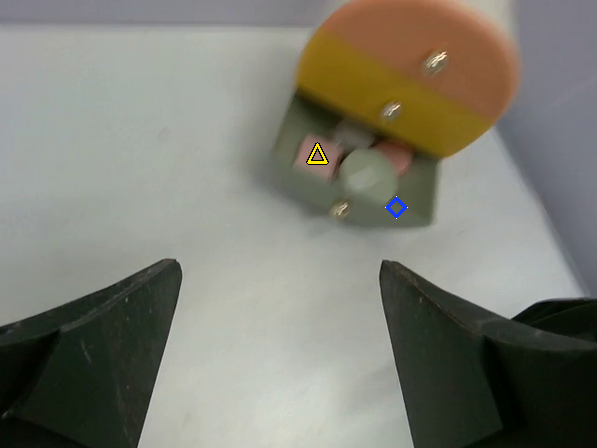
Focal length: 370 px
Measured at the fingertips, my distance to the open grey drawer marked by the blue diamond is 30 centimeters.
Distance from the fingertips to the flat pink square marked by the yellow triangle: 34 centimeters.
